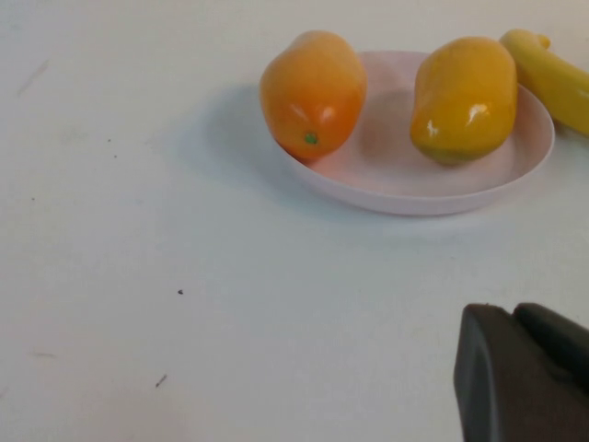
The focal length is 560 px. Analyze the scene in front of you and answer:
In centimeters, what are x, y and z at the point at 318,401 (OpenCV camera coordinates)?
(1.2, 7.2, 23.9)

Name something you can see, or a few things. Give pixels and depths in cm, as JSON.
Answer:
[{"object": "pink plate", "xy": [414, 189], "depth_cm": 34.2}]

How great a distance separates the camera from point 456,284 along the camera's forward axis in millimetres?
289

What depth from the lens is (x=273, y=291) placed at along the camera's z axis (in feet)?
0.93

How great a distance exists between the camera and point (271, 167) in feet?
1.19

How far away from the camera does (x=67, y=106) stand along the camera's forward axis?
1.359 feet

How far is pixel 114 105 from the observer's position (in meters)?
0.42

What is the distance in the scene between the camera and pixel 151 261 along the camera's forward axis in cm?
29.9

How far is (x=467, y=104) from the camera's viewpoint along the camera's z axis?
12.75 inches

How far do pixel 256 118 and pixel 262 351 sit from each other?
20.4cm

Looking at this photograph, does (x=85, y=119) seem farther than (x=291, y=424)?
Yes

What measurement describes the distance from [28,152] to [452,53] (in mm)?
281

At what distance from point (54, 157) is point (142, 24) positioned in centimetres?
21.8

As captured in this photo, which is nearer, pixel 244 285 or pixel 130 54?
pixel 244 285

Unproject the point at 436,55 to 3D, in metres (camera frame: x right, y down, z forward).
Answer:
(0.094, -0.115, 0.364)

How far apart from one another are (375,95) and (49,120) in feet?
0.78

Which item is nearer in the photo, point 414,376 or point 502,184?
point 414,376

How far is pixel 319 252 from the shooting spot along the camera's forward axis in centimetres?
30.4
